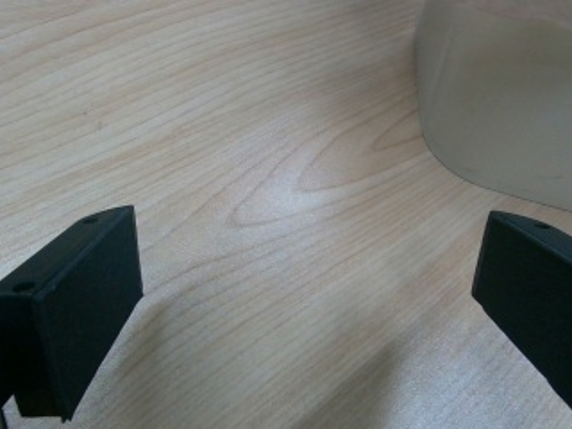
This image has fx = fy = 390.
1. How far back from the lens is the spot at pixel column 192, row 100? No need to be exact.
15 centimeters
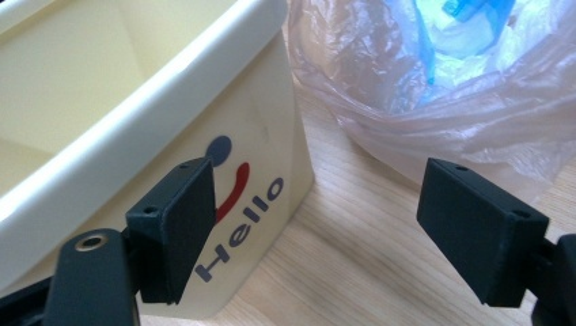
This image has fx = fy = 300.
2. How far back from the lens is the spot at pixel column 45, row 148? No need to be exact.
18 centimeters
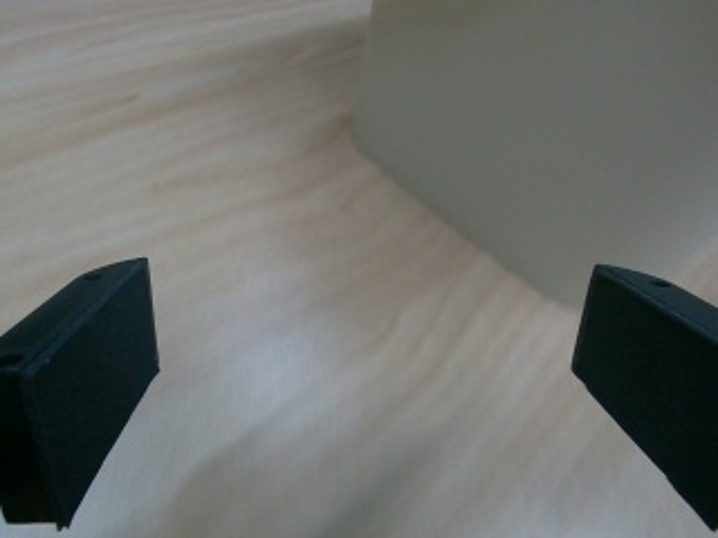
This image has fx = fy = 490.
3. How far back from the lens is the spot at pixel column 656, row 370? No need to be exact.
8 centimeters
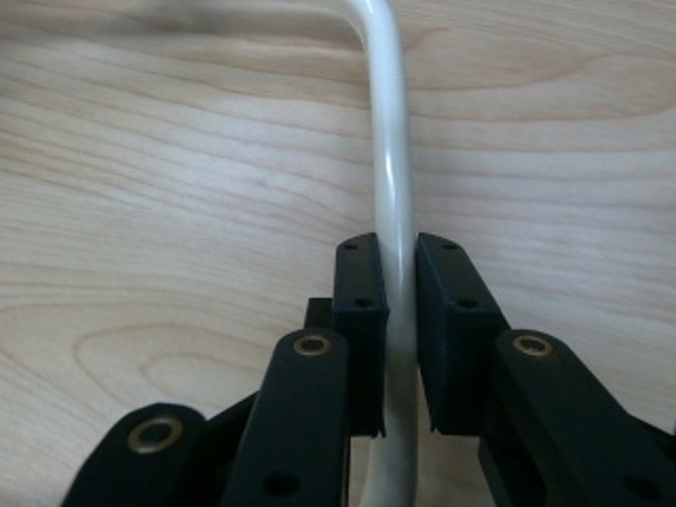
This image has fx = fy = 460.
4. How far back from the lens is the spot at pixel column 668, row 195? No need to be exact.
13 centimeters
